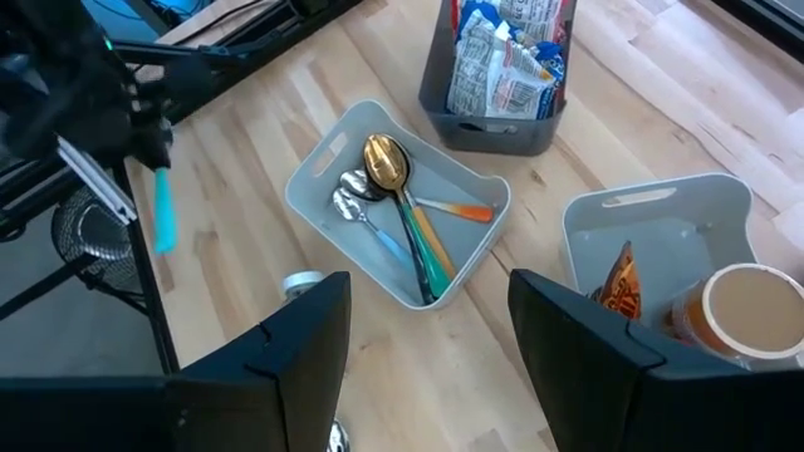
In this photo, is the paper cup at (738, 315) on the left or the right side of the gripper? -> right
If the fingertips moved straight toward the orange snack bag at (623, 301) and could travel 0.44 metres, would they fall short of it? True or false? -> False.
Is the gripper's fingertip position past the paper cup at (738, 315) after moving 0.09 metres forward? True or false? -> False.
